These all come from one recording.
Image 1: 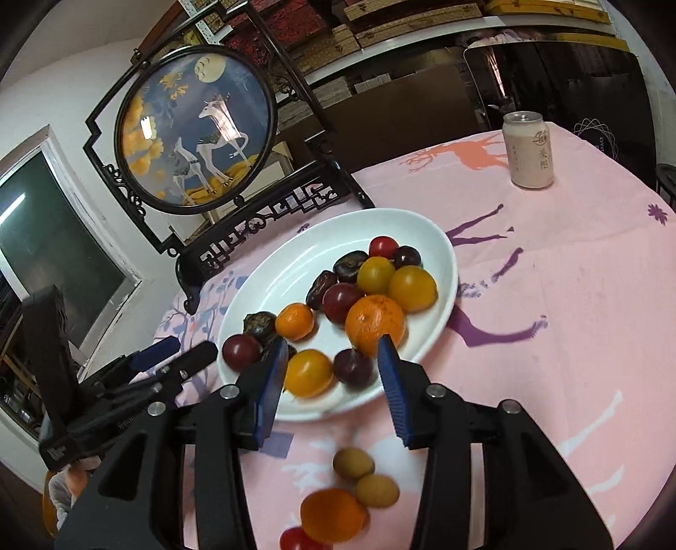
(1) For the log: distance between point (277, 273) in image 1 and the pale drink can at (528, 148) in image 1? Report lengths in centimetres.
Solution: about 35 cm
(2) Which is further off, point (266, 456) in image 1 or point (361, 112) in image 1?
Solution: point (361, 112) in image 1
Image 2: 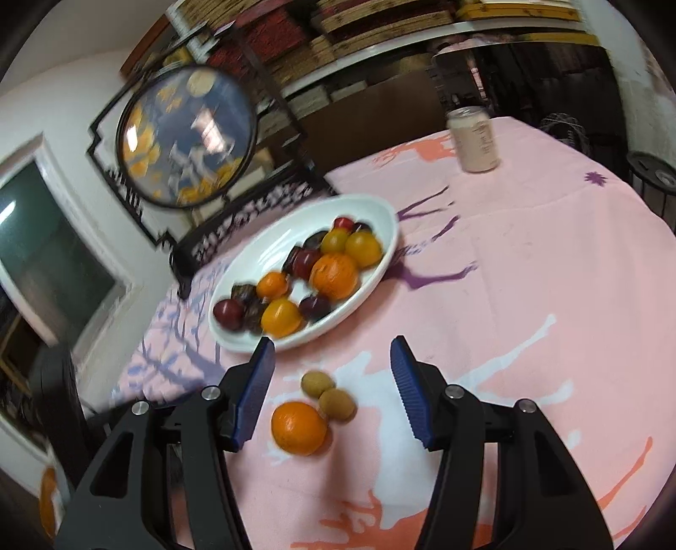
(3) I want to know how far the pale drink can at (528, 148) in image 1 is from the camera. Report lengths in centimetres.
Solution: about 21 cm
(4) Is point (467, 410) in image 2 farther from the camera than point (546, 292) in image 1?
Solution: no
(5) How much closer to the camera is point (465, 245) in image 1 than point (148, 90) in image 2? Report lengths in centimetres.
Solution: 7 cm
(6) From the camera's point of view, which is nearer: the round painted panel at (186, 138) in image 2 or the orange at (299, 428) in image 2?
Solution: the orange
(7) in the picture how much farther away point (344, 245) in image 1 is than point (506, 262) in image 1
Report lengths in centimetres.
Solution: about 13 cm
